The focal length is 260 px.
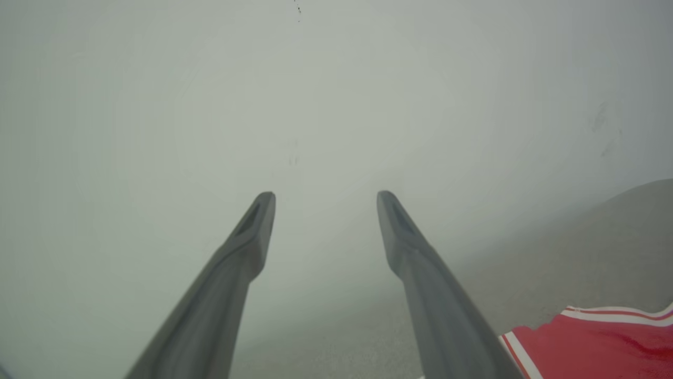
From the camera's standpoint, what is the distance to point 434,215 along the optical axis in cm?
55.6

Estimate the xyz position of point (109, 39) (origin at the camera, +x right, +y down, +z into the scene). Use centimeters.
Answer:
(-37.2, -23.4, 40.5)

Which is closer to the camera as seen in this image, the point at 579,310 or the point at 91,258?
the point at 579,310

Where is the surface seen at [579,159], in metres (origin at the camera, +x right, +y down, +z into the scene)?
(0.587, -0.051, 0.589)

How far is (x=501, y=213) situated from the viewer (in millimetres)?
582

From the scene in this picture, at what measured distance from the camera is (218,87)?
1.461ft

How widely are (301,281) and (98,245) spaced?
1.277 feet

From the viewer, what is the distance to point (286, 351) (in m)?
0.38

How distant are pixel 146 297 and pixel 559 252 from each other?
74.3 centimetres

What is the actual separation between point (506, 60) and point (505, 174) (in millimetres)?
240

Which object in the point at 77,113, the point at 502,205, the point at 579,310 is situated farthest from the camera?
the point at 502,205

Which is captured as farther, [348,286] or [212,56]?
[348,286]

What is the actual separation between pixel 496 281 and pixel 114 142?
66.6 cm

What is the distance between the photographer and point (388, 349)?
12.82 inches

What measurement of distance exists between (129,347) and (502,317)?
693 mm

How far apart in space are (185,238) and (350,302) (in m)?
0.37

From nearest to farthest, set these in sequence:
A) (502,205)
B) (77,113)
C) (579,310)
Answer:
(579,310)
(77,113)
(502,205)

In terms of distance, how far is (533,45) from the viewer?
1.702 ft

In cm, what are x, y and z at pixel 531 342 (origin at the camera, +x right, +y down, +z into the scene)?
(21.0, 17.2, 26.0)

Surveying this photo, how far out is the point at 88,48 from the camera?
40.2 cm

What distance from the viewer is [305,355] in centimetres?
36.2

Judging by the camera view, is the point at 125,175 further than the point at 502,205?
No

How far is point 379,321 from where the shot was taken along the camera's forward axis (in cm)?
37.8
